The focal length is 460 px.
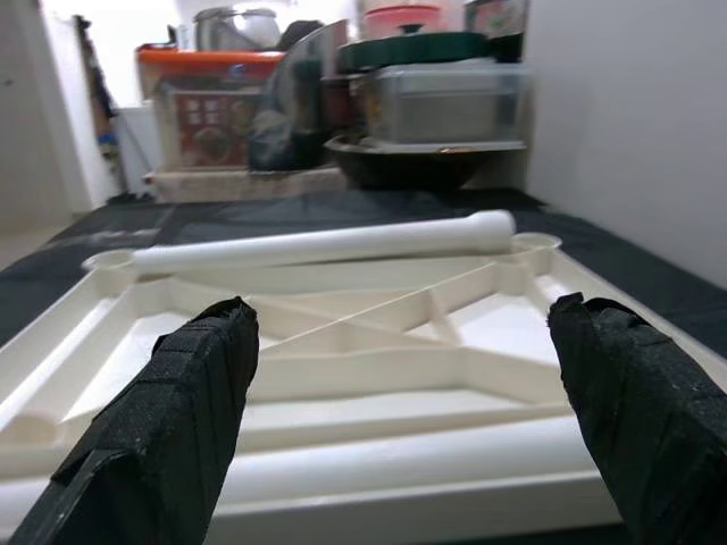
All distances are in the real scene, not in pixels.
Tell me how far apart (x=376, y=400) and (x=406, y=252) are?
0.689ft

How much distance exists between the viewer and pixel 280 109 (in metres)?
1.124

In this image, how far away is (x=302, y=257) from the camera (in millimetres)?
469

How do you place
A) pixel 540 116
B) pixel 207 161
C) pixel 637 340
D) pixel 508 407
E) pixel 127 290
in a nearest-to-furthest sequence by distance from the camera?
pixel 637 340, pixel 508 407, pixel 127 290, pixel 540 116, pixel 207 161

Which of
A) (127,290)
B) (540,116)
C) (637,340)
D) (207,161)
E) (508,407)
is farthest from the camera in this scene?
(207,161)

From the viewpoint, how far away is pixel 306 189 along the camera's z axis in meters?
1.169

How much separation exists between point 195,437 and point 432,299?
1.139ft

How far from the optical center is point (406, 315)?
0.394m

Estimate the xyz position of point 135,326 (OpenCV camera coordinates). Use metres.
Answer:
(-0.207, 0.052, 0.414)

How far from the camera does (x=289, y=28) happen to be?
1.173 meters

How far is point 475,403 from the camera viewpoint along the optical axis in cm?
29.6

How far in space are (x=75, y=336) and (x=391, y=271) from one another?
0.289 meters

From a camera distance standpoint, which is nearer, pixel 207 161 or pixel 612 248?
pixel 612 248

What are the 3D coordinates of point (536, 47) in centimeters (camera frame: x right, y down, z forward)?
(30.8, -39.9, 82.1)

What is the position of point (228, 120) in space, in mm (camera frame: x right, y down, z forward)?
(-331, -361, 1114)

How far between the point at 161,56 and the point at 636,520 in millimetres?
1215

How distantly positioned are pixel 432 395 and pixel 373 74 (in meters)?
0.729

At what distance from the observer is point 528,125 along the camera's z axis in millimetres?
862

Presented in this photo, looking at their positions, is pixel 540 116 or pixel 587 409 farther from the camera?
pixel 540 116

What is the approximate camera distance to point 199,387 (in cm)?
7.4

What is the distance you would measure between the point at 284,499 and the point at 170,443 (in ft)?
0.516

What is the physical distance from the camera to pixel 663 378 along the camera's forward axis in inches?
2.74

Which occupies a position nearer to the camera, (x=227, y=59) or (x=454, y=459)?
(x=454, y=459)
